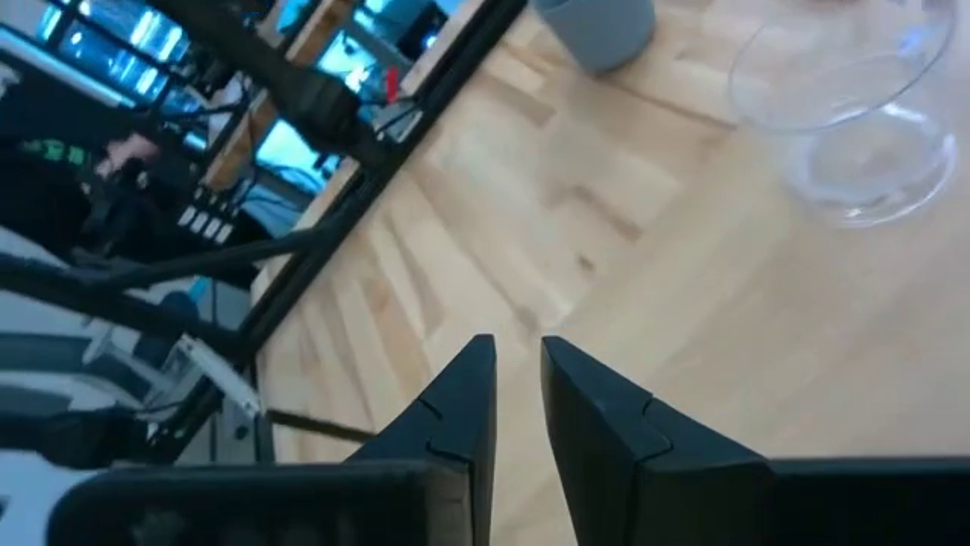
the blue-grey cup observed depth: 42 cm
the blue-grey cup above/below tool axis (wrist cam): Up by 10 cm
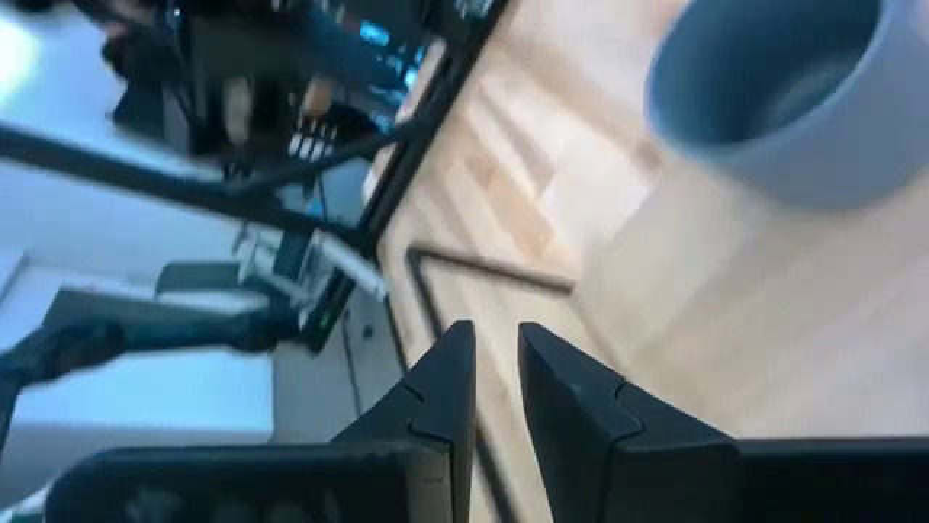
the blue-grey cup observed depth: 24 cm
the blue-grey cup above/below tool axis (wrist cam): Up by 5 cm
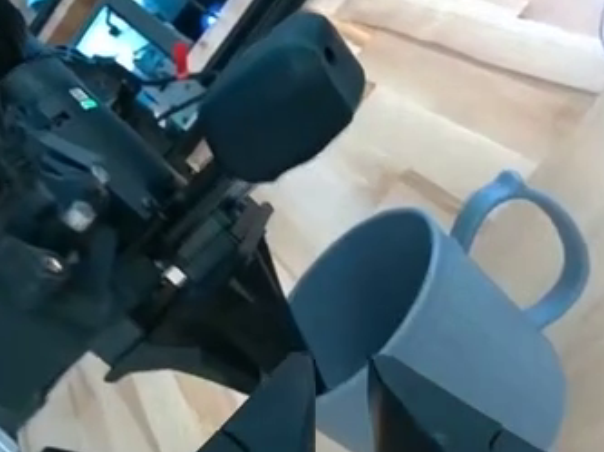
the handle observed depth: 21 cm
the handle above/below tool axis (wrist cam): Up by 1 cm
